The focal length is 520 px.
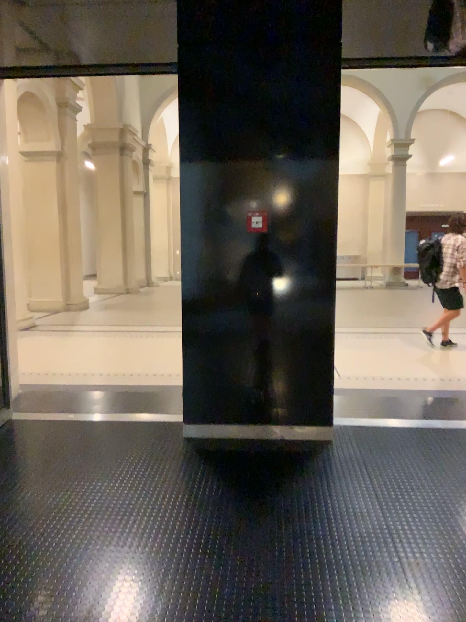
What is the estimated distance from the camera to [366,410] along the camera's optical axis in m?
4.13

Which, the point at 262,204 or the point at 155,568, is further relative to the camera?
the point at 262,204

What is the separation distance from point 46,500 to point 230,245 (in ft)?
6.06

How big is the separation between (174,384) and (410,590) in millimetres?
2916

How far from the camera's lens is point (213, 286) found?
342 cm

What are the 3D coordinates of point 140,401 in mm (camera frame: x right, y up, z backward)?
(-818, -804, -4559)

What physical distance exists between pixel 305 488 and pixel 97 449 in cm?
138

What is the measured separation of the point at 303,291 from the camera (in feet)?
11.1

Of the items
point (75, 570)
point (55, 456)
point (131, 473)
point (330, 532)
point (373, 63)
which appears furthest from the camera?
point (373, 63)

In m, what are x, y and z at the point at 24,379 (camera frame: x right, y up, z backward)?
(-1.86, -0.62, -4.60)

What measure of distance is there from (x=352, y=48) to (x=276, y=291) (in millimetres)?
1778

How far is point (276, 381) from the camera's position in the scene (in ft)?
11.4

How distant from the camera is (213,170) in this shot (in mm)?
3346

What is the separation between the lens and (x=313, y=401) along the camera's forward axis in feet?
11.4

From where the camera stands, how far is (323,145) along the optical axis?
328 cm

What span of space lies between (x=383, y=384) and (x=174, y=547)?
2.87 metres

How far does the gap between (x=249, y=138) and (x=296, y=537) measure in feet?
7.64

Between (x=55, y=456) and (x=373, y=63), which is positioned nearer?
(x=55, y=456)

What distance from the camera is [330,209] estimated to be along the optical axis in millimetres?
3348

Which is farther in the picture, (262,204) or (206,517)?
(262,204)

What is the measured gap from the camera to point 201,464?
3.20m

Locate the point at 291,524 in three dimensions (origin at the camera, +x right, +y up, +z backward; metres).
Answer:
(0.28, -1.06, -2.55)

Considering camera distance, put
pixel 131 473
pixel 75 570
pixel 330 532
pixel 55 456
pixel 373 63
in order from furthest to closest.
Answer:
pixel 373 63, pixel 55 456, pixel 131 473, pixel 330 532, pixel 75 570
